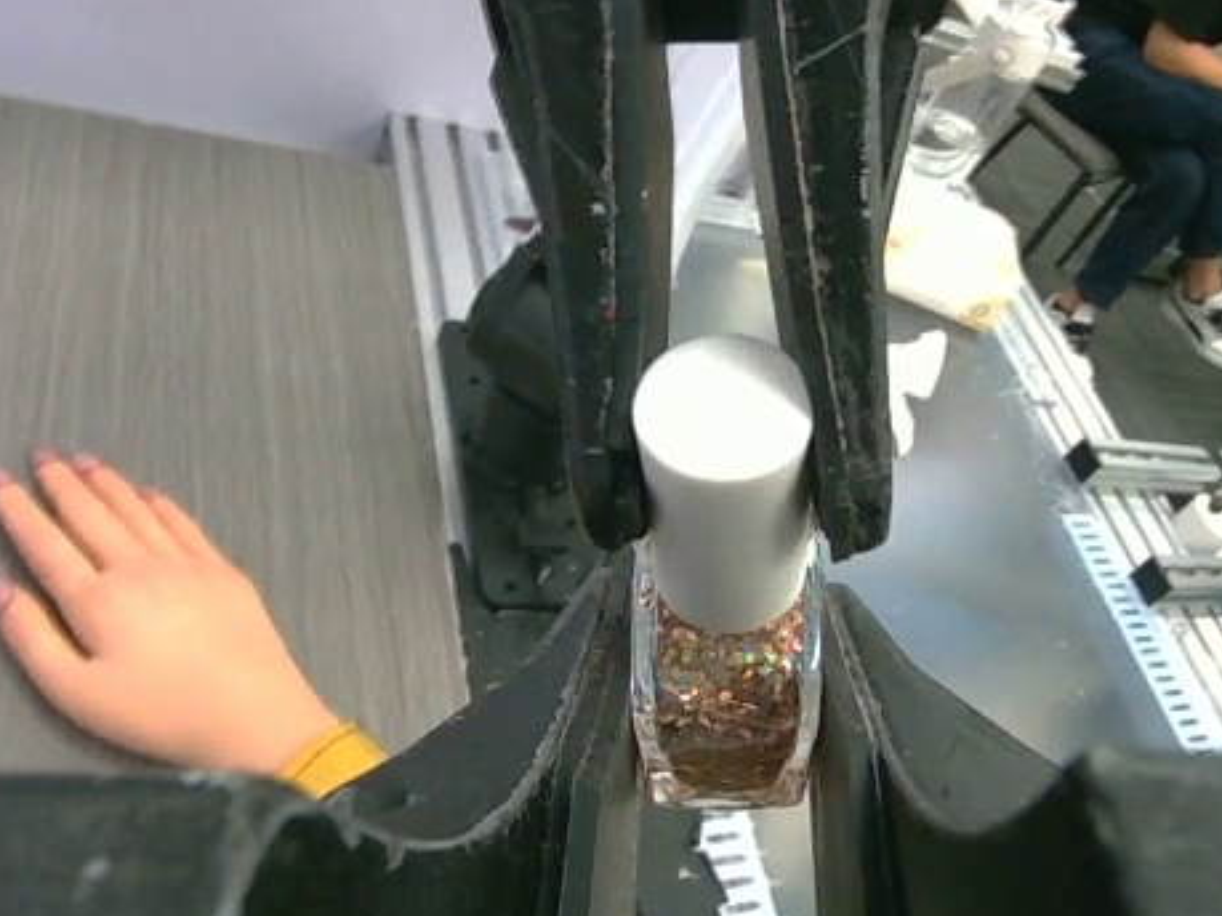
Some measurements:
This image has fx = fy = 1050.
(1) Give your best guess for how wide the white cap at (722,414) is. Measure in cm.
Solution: 1.3 cm
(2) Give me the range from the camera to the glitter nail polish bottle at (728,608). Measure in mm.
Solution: 103 mm
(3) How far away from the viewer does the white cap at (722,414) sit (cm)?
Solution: 8.8 cm
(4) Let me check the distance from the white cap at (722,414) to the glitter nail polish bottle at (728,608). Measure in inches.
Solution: 1.0 in
